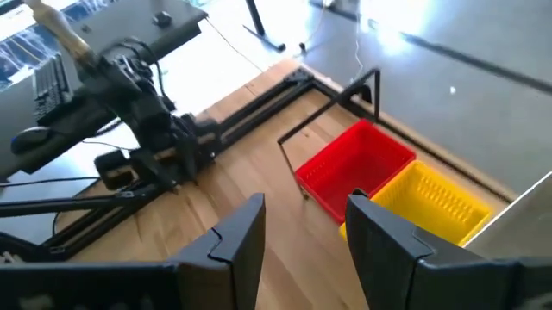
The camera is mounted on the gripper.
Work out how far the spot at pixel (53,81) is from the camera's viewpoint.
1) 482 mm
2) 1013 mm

2)

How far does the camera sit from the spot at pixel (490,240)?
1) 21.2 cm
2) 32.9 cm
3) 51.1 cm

2)

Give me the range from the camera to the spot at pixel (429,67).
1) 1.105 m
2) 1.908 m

2)

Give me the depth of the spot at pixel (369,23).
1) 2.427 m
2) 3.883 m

1)

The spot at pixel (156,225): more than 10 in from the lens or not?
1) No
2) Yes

2)

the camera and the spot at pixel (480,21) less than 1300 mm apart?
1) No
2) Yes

1)

